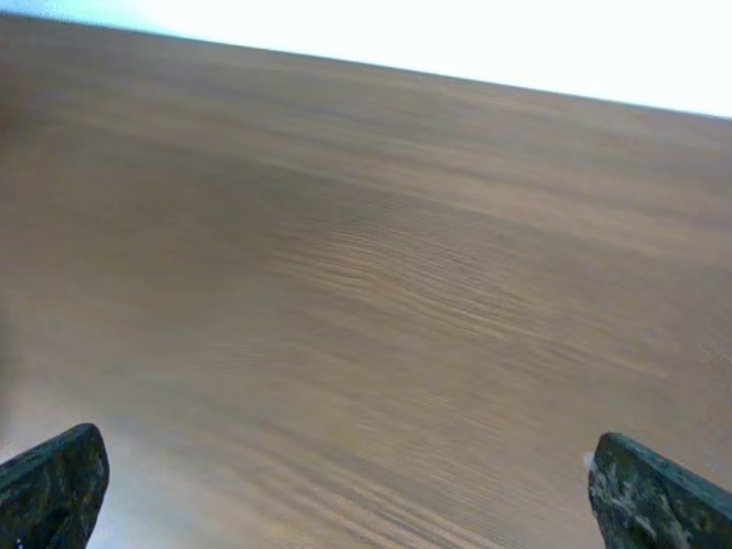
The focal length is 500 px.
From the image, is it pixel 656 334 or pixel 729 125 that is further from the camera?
pixel 729 125

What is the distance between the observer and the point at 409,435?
362 mm

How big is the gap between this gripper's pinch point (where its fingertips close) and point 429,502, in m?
0.279

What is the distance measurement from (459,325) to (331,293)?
0.359ft

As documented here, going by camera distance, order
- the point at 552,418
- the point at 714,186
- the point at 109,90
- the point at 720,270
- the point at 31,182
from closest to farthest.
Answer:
1. the point at 552,418
2. the point at 720,270
3. the point at 714,186
4. the point at 31,182
5. the point at 109,90

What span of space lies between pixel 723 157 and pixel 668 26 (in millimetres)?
118

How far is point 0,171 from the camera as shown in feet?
1.819

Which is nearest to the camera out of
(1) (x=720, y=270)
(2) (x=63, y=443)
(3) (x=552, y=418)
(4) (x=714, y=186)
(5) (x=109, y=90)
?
(2) (x=63, y=443)

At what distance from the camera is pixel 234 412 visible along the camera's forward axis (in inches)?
15.37

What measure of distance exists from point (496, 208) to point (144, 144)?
0.380 metres

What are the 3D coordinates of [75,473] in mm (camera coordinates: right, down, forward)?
(-50, 34, 83)

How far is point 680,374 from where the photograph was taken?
1.147ft

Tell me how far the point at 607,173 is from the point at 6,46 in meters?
0.767

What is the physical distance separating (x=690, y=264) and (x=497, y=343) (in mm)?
159

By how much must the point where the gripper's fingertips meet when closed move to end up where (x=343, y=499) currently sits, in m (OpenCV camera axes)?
(-0.013, 0.125, 0.256)

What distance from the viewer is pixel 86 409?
16.23 inches

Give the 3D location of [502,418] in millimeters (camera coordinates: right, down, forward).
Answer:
(97, 103, 356)

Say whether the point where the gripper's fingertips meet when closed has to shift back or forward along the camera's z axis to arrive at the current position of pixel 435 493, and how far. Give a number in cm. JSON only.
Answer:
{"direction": "forward", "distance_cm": 24.8}

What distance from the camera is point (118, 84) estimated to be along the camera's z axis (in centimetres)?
58.3

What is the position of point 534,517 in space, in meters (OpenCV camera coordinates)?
(0.111, 0.160, 0.328)

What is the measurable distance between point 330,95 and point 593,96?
0.837 feet

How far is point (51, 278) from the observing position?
477 mm

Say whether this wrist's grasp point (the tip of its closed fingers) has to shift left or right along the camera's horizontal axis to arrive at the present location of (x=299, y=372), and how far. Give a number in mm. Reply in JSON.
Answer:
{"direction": "left", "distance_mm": 50}

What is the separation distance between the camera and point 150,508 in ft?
1.213

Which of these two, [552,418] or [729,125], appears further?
[729,125]

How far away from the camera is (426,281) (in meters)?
0.411

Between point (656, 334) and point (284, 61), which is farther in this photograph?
point (284, 61)
